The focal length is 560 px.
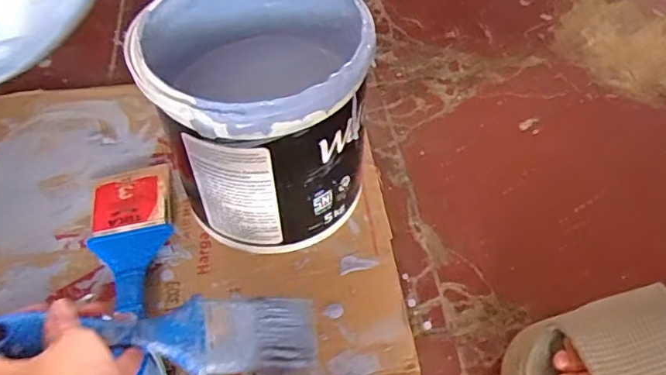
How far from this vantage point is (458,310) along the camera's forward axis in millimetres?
482

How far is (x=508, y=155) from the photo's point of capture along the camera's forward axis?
58.6 cm

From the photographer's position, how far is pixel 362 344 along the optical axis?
0.456m

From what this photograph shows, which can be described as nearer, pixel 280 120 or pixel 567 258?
pixel 280 120

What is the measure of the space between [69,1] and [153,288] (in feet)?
0.921

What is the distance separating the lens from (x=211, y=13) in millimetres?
487

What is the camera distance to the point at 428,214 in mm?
543

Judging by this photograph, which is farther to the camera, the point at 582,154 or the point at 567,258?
the point at 582,154

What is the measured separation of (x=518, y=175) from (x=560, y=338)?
0.622 ft

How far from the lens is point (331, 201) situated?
482mm

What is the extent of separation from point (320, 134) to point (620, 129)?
0.380 meters

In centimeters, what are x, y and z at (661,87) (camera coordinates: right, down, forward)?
(38.5, -11.7, 64.7)

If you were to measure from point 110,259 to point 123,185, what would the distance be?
0.084 metres

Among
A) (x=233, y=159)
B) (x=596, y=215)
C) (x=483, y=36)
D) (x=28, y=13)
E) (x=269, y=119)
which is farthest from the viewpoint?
(x=483, y=36)

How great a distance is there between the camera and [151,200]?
0.520 m

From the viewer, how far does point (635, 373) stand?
0.389 meters

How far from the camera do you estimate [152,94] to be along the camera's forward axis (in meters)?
0.380

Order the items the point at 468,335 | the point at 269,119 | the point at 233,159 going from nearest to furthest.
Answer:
the point at 269,119 < the point at 233,159 < the point at 468,335

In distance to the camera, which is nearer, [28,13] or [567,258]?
[28,13]

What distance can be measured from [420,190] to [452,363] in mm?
177

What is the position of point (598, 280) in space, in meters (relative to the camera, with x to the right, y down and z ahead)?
(0.236, 0.082, 0.497)

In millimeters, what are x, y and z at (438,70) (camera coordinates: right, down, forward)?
(129, -142, 675)

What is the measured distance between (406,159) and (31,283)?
14.66 inches
